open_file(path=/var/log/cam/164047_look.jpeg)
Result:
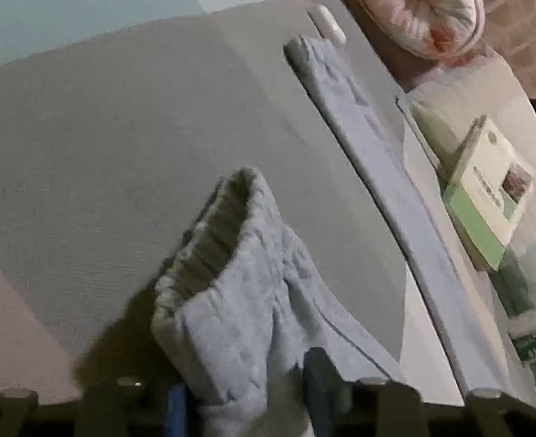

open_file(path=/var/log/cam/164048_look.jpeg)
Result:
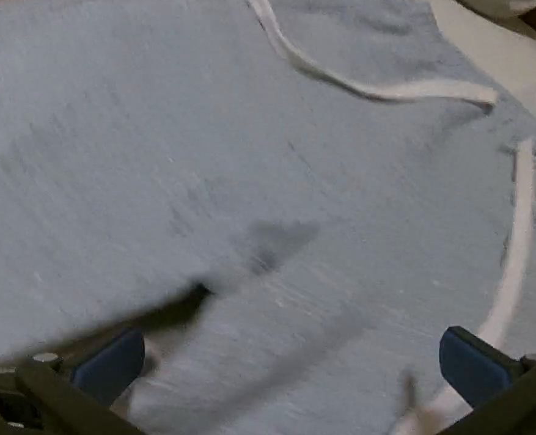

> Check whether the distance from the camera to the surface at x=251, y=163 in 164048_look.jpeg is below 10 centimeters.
nope
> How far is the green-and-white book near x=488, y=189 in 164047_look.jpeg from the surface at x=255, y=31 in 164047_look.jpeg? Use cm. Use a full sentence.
In the real scene, the green-and-white book near x=488, y=189 in 164047_look.jpeg and the surface at x=255, y=31 in 164047_look.jpeg are separated by 62.8 centimeters, point to point.
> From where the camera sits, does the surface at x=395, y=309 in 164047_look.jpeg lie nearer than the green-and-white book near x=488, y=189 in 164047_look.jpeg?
yep
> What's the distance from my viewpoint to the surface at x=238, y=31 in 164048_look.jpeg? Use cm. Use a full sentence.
Relative to the camera, the surface at x=238, y=31 in 164048_look.jpeg sits at a depth of 30.3 centimeters.
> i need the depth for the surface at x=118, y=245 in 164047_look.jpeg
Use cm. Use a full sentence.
From where the picture was taken, the surface at x=118, y=245 in 164047_look.jpeg is about 15.0 centimeters away.
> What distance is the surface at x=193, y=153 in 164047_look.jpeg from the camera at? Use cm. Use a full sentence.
Along the camera's viewing axis, the surface at x=193, y=153 in 164047_look.jpeg is 21.0 centimeters out.
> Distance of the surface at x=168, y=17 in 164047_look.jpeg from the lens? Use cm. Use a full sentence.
The camera sees the surface at x=168, y=17 in 164047_look.jpeg at a depth of 24.9 centimeters.
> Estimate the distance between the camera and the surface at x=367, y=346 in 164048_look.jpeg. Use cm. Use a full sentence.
Along the camera's viewing axis, the surface at x=367, y=346 in 164048_look.jpeg is 20.0 centimeters out.
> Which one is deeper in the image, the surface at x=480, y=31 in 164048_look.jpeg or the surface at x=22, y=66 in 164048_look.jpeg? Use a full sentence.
Comparing the surface at x=22, y=66 in 164048_look.jpeg with the surface at x=480, y=31 in 164048_look.jpeg, the object at greater depth is the surface at x=480, y=31 in 164048_look.jpeg.
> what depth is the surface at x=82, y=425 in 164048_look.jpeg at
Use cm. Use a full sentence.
The surface at x=82, y=425 in 164048_look.jpeg appears at a camera distance of 6.9 centimeters.
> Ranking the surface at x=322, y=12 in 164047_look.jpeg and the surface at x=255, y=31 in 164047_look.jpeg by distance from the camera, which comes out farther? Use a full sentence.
Measured from the camera, the farther of the surface at x=322, y=12 in 164047_look.jpeg and the surface at x=255, y=31 in 164047_look.jpeg is the surface at x=322, y=12 in 164047_look.jpeg.
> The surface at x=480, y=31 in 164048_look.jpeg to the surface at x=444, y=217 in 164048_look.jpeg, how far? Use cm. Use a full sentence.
As the crow flies, the surface at x=480, y=31 in 164048_look.jpeg to the surface at x=444, y=217 in 164048_look.jpeg is 35.8 centimeters.
